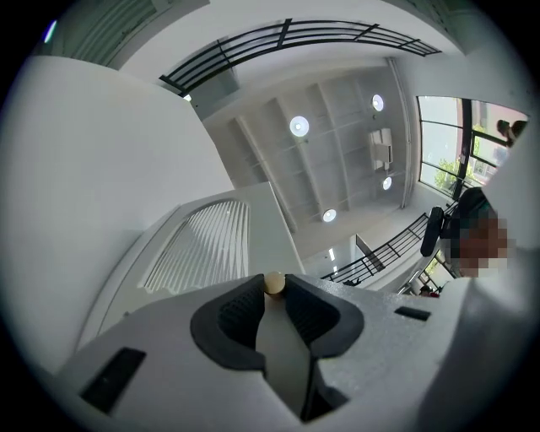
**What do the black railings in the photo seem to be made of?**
Metal

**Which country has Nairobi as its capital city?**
Kenya

**I want to know how far the small beige knob at (273,282) is from point (292,126). A rough figure will do. Use a full sentence.**
A string stretched from the small beige knob at (273,282) to point (292,126) would measure 3.8 meters.

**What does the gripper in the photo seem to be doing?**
Grasping a small round knob

**Which has the larger distance to the camera, the small beige knob at (273,282) or point (273,165)? Use a full sentence.**
Between point (273,165) and the small beige knob at (273,282), the one that lies farther from the camera is point (273,165).

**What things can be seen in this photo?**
A black gripper, a small round knob, pale panels, black railings, round ceiling lights, large windows and part of a person are in view.

